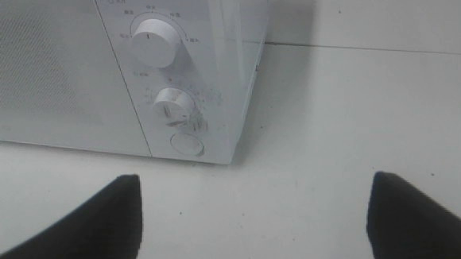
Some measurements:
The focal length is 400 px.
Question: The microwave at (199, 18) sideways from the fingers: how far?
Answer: 3.9 cm left, approximately.

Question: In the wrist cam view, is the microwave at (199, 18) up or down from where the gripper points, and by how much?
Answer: You need 2.1 cm up.

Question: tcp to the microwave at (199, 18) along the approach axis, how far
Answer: Still 21.1 cm.

